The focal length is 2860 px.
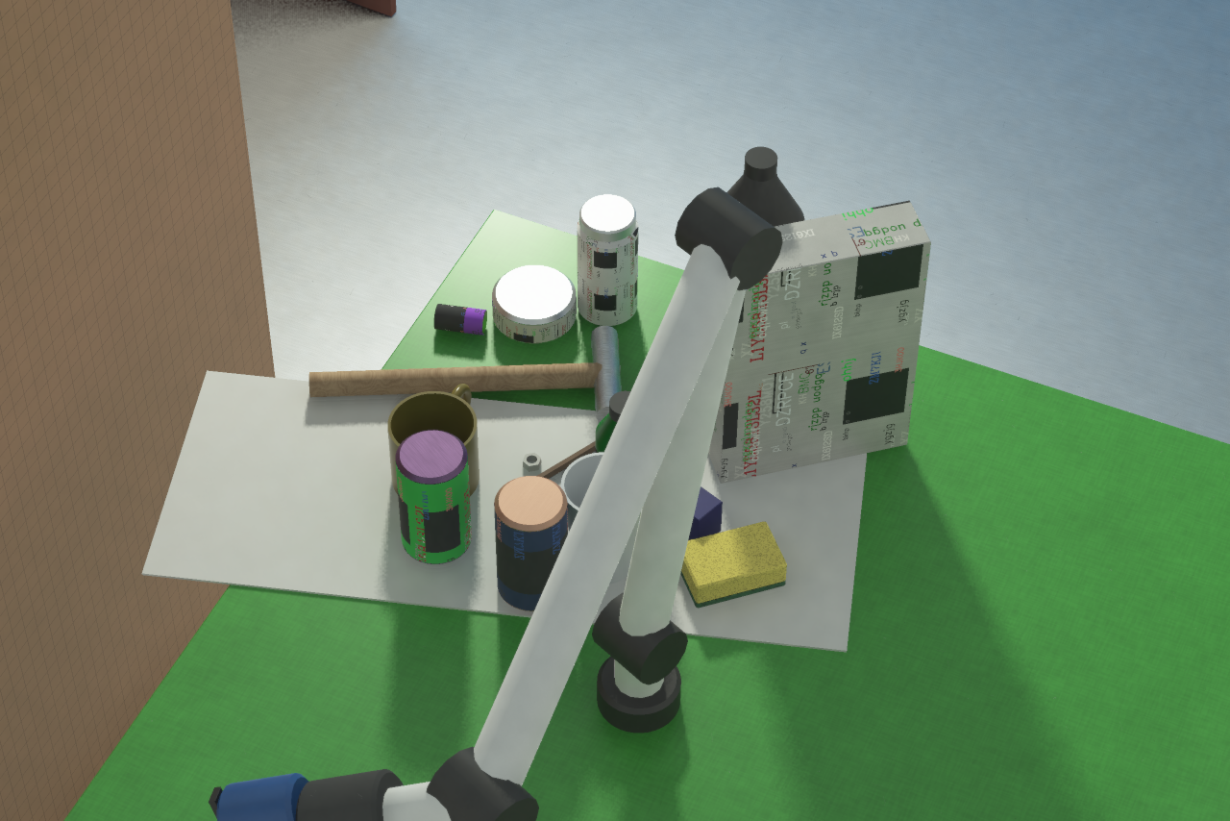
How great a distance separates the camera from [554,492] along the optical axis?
2.58 metres

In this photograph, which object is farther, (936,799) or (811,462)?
(811,462)

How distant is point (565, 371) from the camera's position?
2.82m

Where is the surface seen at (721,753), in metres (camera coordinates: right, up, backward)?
(0.094, -0.304, -2.540)

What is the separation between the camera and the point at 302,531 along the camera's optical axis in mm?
2709

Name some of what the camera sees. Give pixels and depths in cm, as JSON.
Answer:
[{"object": "battery", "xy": [460, 319], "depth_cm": 287.3}, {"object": "nut", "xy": [531, 458], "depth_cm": 276.7}]

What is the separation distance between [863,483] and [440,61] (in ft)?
5.56

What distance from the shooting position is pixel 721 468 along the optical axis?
273.6 centimetres

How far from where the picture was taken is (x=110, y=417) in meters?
3.03

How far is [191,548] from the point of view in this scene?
269.4cm

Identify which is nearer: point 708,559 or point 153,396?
point 708,559

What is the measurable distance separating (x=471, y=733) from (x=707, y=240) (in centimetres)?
57.5

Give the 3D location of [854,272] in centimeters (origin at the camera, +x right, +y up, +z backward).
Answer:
(21.7, 12.5, -258.8)

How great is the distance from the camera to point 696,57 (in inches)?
168.20

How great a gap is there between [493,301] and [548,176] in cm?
123.6

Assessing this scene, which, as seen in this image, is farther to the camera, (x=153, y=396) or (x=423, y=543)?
(x=153, y=396)

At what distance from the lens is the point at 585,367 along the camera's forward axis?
2.82 meters

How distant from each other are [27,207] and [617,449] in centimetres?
82.1
